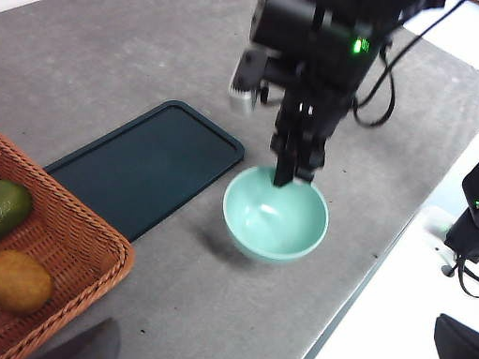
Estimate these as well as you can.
### Quick sanity check: is the wicker basket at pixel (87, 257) closer than 0.7 meters to the end effector tips? Format: JSON
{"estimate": true}

### Distance of the bowl at pixel (276, 224) from the gripper fingertips, in m? Format: JSON
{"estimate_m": 0.425}

